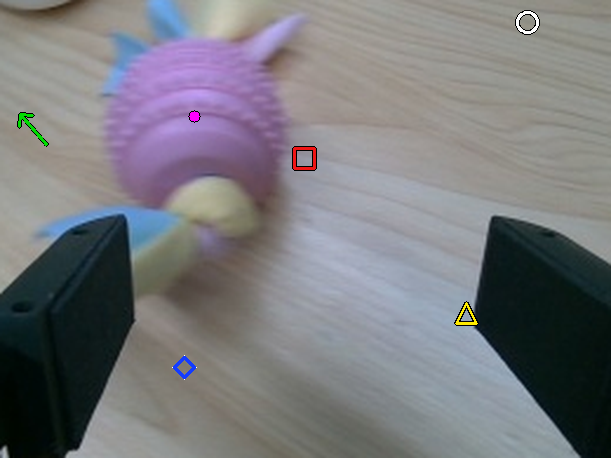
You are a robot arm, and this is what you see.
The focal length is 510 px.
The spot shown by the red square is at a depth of 192 millimeters.
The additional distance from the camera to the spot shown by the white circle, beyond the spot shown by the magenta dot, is 89 millimeters.
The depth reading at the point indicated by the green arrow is 205 millimeters.
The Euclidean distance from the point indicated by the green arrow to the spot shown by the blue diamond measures 133 millimeters.
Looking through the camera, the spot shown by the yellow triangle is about 164 millimeters away.
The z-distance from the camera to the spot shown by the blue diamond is 156 millimeters.
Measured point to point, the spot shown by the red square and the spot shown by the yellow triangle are 78 millimeters apart.
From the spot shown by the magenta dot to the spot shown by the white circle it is 162 millimeters.
